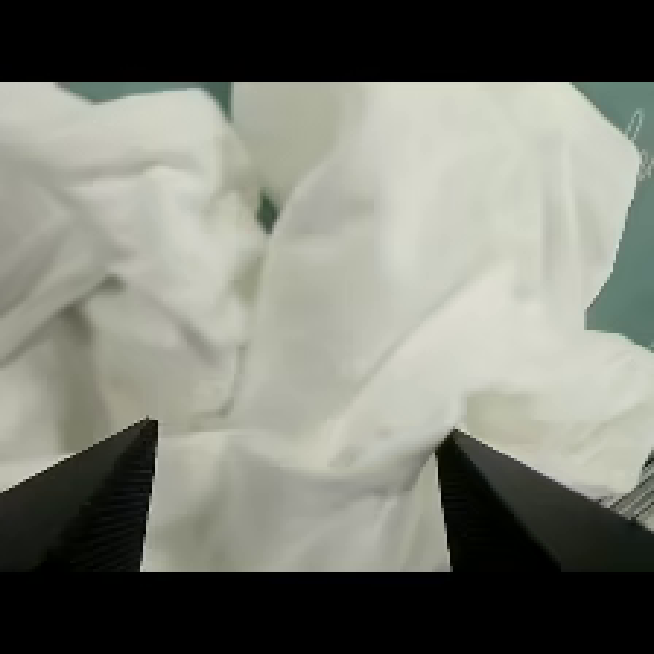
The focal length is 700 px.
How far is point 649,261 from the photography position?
37.7 centimetres

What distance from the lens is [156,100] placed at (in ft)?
0.706

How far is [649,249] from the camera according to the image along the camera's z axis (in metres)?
0.375

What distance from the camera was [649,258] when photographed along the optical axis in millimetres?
376
